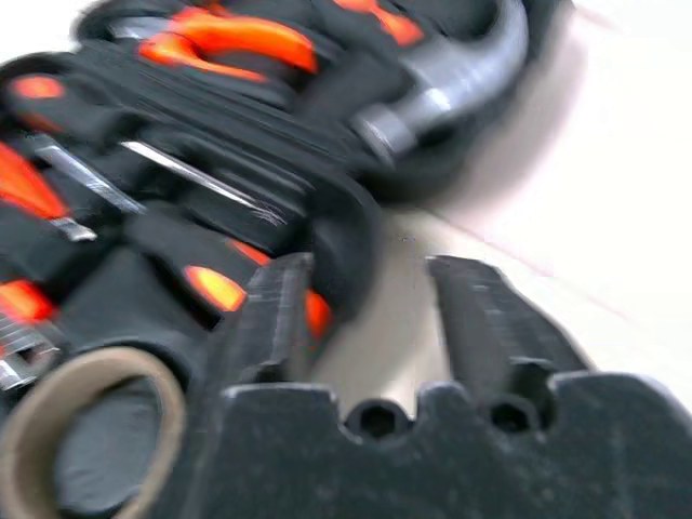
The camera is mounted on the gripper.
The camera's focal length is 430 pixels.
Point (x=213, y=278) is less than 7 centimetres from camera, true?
No.
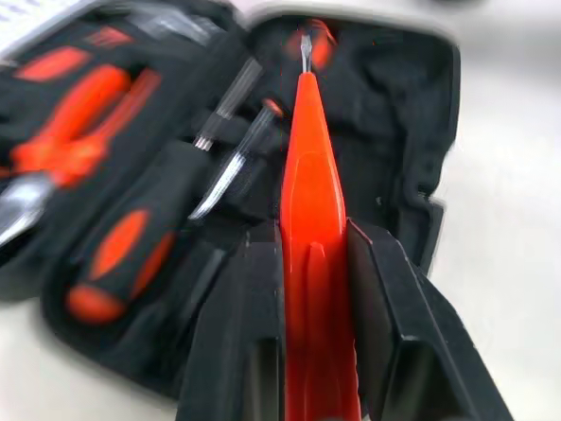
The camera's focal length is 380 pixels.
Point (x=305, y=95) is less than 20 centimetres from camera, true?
Yes.
